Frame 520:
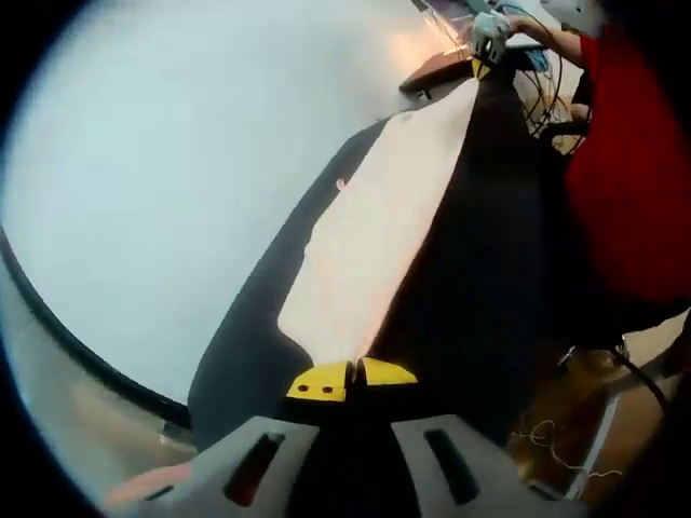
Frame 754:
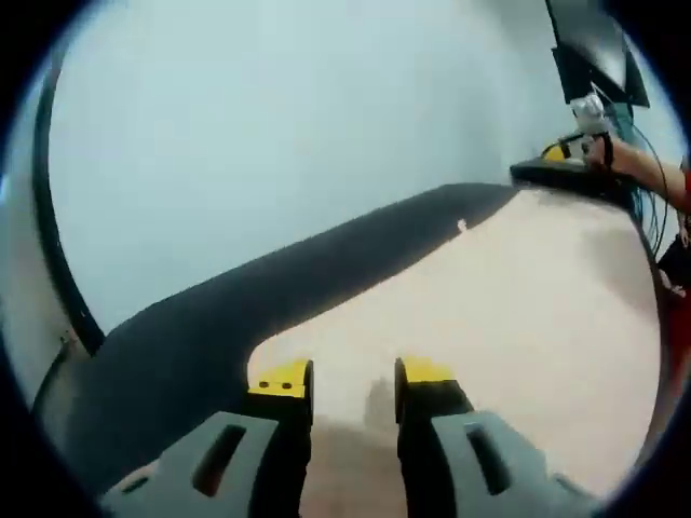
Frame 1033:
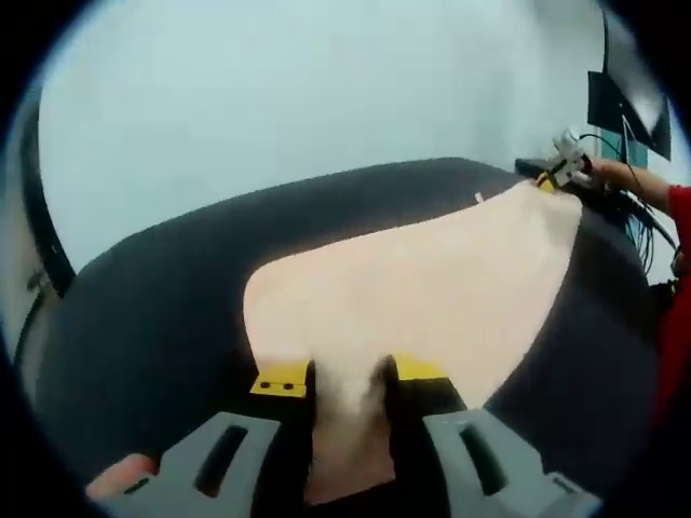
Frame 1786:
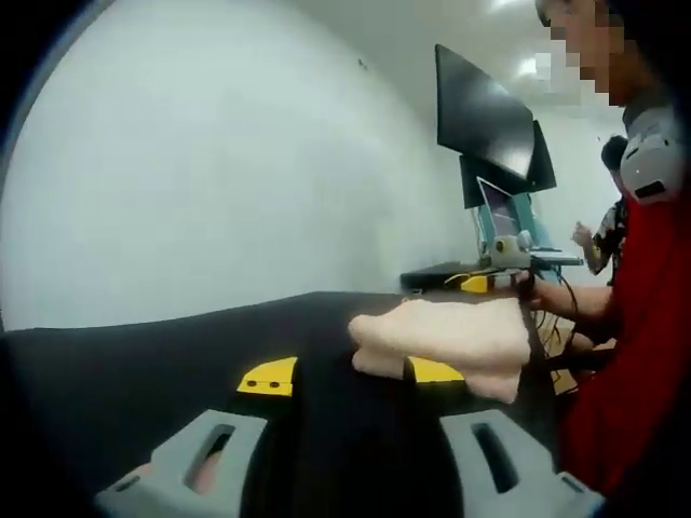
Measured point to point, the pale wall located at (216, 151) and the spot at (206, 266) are 34.3 cm apart.
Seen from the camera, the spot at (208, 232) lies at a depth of 53.9 cm.
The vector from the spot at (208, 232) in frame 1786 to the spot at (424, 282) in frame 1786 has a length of 115.4 cm.
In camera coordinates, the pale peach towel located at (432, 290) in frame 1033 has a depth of 15.9 cm.
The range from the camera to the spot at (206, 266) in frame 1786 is 53.2 cm.
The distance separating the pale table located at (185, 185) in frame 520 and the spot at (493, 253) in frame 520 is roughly 72.8 cm.
